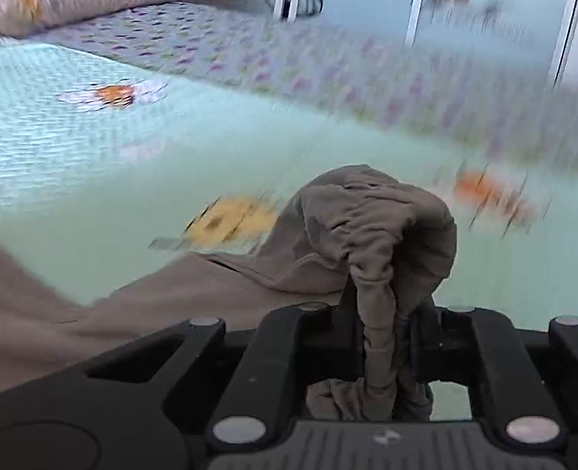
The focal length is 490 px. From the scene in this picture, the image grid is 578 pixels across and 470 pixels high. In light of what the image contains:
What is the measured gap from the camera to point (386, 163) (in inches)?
24.49

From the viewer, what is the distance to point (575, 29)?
71.59 inches

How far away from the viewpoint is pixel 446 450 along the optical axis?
0.178 ft

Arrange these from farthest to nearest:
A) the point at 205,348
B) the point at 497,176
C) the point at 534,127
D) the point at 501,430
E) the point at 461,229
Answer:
the point at 534,127 → the point at 497,176 → the point at 461,229 → the point at 205,348 → the point at 501,430

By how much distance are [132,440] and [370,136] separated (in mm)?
674

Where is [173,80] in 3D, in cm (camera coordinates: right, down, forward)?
(-21.1, -26.3, 83.5)

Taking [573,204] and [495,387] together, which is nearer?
[495,387]

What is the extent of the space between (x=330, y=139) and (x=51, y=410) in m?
0.635

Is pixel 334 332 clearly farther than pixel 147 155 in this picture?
No

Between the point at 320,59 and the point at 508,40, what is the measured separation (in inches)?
54.71

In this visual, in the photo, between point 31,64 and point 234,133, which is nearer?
point 234,133

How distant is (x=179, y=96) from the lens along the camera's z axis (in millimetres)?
774

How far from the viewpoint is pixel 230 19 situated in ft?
4.488

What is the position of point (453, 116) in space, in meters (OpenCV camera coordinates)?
(0.285, -0.206, 0.822)

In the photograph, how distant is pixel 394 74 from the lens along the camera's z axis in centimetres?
101.7

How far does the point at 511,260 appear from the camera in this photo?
18.09 inches

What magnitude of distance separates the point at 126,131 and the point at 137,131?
1.7 cm

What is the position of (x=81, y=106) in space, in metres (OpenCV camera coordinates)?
(-0.327, -0.182, 0.707)

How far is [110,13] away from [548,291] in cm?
141.9

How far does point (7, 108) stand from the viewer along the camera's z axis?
0.681 metres

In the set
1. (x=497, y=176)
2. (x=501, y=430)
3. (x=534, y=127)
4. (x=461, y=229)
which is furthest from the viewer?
(x=534, y=127)

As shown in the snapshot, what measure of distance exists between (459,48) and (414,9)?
285 mm

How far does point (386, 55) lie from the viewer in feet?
3.802
